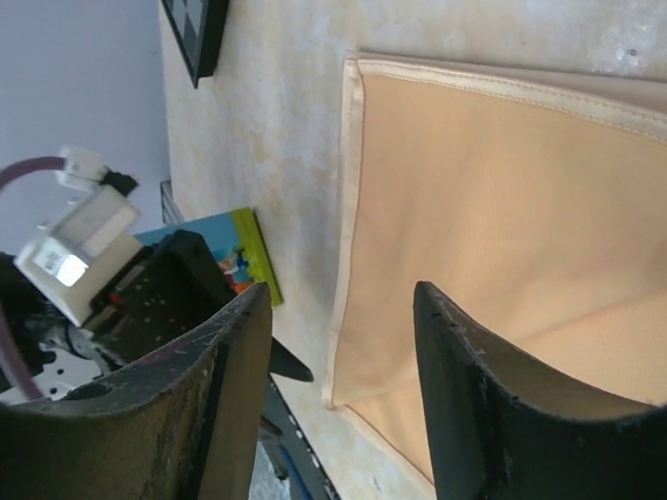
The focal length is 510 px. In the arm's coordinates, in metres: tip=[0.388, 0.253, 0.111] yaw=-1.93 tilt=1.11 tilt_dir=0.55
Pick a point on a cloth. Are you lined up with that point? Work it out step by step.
Cloth: at (631, 230)
Where the gripper would land if lowered straight down: (540, 241)
Error right in the image ≈ 0.033 m
Error up in the image ≈ 0.014 m
Image right, in the arm's axes = (cos(yaw), sin(yaw)) = (cos(-1.93), sin(-1.93)) = (-0.352, -0.936)
Image up, in the arm's axes = (-sin(yaw), cos(yaw)) = (0.936, -0.352)
Move = error right · image right + error up · image up = 0.033 · (-0.352, -0.936) + 0.014 · (0.936, -0.352) = (0.001, -0.036) m
Target = tip + move = (0.388, 0.253) + (0.001, -0.036) = (0.389, 0.217) m
Distance to move = √(0.001² + (-0.036)²) = 0.036 m
Lined up (within 0.02 m)? 0.036 ≥ 0.02, so no
